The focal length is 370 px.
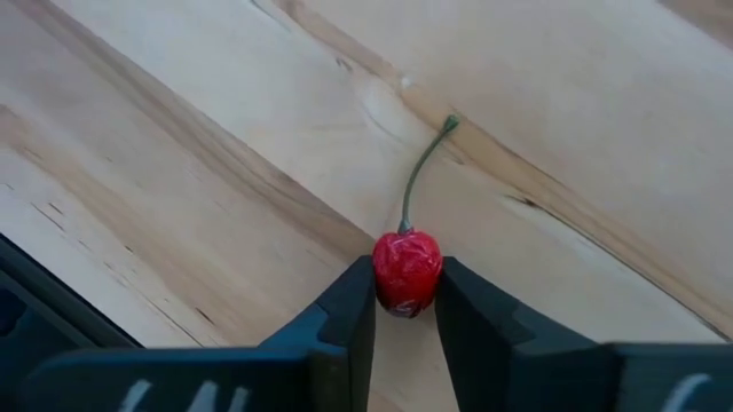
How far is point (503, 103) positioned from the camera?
0.312ft

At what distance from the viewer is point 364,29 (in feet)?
0.321

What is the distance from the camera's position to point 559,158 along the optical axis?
95mm

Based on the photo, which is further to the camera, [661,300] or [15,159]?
[15,159]

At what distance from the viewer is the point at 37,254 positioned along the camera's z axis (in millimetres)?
144

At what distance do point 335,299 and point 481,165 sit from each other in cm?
5.4

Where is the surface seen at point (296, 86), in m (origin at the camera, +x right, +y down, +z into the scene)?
(-0.021, -0.035, 0.106)

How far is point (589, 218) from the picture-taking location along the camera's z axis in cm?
9.7

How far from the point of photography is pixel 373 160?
0.348 feet

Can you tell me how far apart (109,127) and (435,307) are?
12.0cm

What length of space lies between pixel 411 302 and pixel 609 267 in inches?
2.17

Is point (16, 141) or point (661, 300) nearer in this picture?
point (661, 300)

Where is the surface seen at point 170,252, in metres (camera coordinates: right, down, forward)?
(-0.070, 0.015, 0.130)

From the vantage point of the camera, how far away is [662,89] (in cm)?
8.7

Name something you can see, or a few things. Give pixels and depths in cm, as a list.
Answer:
- red cherry [407, 270]: 9.0 cm

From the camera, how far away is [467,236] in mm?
106

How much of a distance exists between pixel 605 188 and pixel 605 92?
0.078 ft
